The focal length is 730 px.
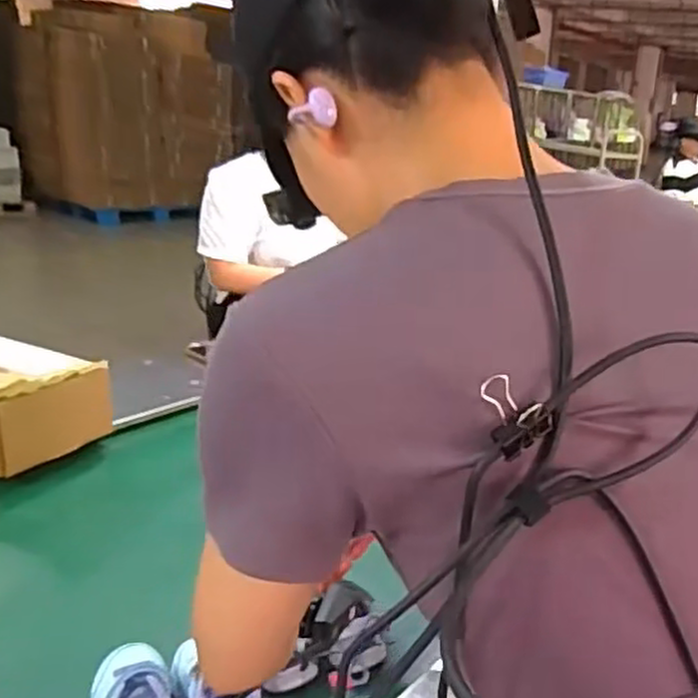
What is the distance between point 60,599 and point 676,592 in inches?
32.63

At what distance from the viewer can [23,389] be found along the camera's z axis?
1.141 m

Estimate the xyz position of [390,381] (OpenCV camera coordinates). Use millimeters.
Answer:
(22, 16, 337)

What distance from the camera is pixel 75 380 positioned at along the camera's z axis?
1.199m

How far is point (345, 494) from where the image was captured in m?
0.352

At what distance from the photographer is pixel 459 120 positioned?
42.3 centimetres

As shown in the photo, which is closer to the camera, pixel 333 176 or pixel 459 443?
pixel 459 443

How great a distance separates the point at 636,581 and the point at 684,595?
28 mm

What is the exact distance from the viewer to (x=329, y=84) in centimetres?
45.0

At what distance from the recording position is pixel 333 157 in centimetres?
47.0

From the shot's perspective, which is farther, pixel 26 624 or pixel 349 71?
pixel 26 624

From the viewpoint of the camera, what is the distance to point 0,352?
1.319m

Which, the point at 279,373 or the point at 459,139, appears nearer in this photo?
the point at 279,373

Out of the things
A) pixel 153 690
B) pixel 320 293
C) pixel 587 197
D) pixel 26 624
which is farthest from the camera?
pixel 26 624

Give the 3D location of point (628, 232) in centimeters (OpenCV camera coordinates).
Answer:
(15.5, -6.4, 38.6)

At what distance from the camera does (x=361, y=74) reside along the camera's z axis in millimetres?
439

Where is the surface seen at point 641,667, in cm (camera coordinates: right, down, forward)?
(13.5, 14.8, 30.4)

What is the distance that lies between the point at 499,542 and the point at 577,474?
0.153 ft

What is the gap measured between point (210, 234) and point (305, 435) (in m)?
1.628

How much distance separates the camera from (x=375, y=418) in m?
0.338

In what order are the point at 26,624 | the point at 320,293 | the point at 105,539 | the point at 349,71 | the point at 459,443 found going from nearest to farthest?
1. the point at 459,443
2. the point at 320,293
3. the point at 349,71
4. the point at 26,624
5. the point at 105,539

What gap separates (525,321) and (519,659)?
163 mm

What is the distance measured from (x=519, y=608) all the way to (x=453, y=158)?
0.825 ft
